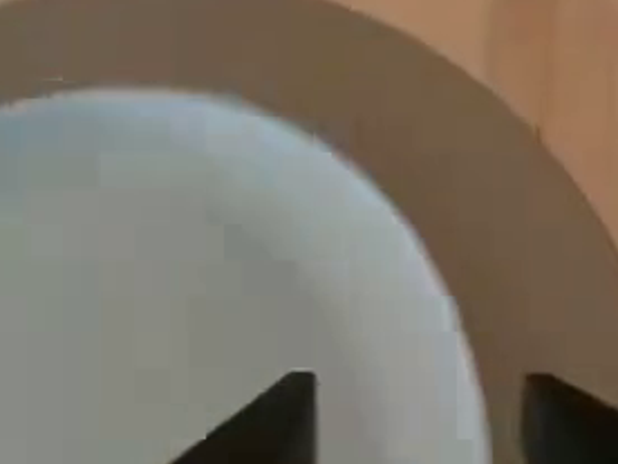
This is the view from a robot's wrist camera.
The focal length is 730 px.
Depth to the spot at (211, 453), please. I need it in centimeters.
7.6 centimeters.

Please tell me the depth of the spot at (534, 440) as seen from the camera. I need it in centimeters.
9.6 centimeters.

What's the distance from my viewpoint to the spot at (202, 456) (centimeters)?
7.5 centimeters.

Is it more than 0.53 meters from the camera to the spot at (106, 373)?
No.

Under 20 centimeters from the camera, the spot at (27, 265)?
No.

